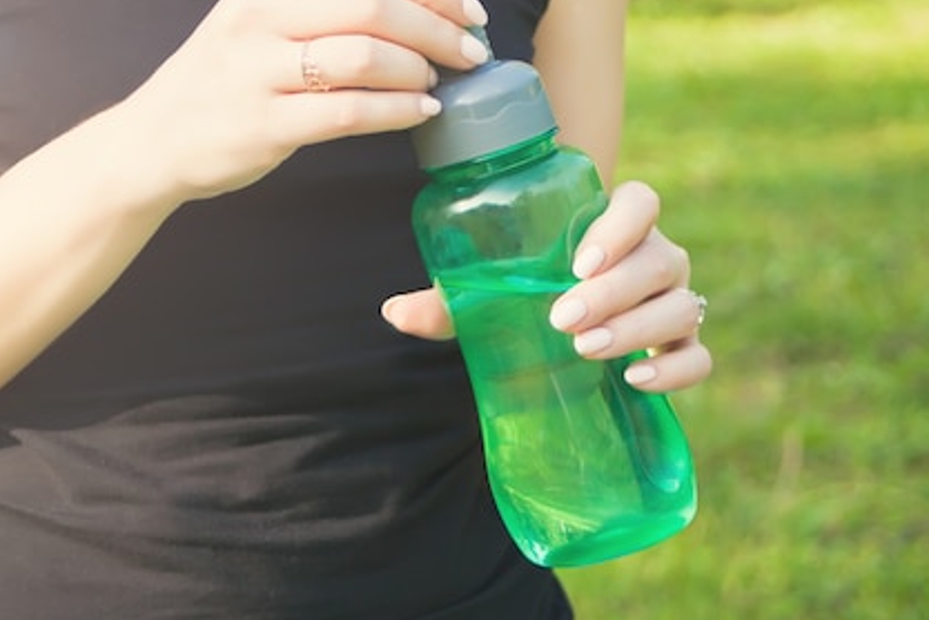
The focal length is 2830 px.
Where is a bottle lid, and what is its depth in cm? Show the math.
Position in the image: (484, 112)
Opposite edges: (415, 146), (540, 83)
Apparent size = sqrt((540 - 415)**2 + (146 - 83)**2) = 140 px
True size ~ 5.2 cm
Distance from the camera = focal length * true size / apparent size = 2830 * 5.2 / 140 = 105.1 cm
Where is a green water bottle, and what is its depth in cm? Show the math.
Position in the image: (511, 346)
Opposite edges: (462, 74), (609, 556)
Apparent size = sqrt((609 - 462)**2 + (556 - 74)**2) = 504 px
True size ~ 20.6 cm
Distance from the camera = focal length * true size / apparent size = 2830 * 20.6 / 504 = 115.7 cm
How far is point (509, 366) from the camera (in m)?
1.16
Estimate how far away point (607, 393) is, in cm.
117.3
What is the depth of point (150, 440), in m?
1.15
